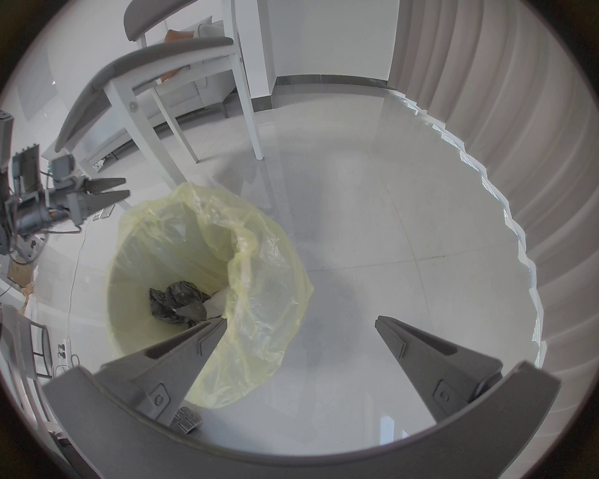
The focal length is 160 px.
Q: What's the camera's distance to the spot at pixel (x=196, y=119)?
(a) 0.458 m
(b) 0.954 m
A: b
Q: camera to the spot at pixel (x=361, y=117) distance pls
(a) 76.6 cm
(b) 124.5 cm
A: a
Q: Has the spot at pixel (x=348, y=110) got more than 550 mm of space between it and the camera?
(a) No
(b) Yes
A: b
